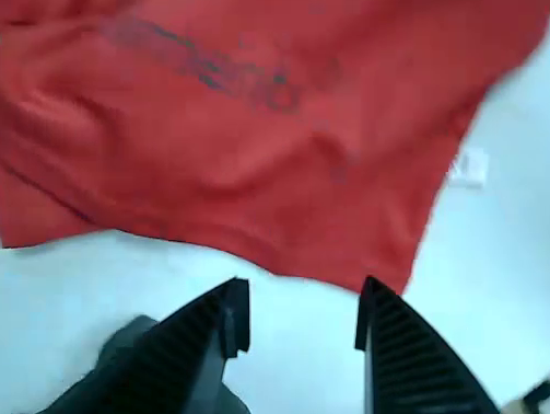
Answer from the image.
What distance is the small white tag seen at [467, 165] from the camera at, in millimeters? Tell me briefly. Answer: The z-distance from the camera to the small white tag seen at [467, 165] is 217 millimeters.
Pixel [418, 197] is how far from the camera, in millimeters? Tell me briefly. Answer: The camera is separated from pixel [418, 197] by 222 millimeters.
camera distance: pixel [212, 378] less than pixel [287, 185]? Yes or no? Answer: yes
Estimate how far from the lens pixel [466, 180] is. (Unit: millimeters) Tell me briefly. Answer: The range from the camera to pixel [466, 180] is 219 millimeters.
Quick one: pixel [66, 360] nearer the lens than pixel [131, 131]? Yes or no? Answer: no
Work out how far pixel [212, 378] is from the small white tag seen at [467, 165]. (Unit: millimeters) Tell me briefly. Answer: Between pixel [212, 378] and the small white tag seen at [467, 165], the distance is 156 millimeters.
